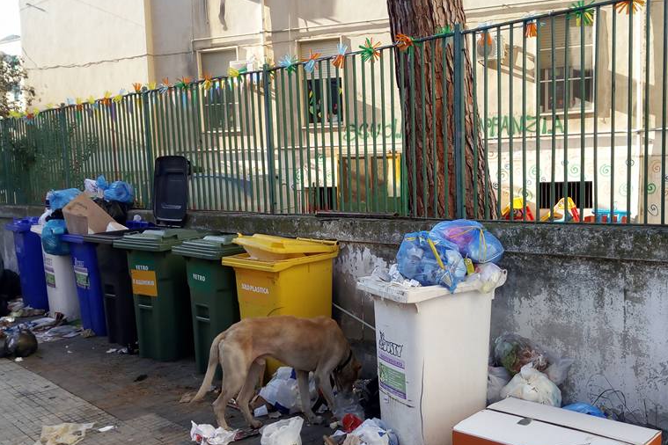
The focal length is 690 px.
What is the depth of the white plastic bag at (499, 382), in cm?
469.1
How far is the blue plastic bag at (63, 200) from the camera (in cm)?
832.0
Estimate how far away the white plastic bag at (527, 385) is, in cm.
444.5
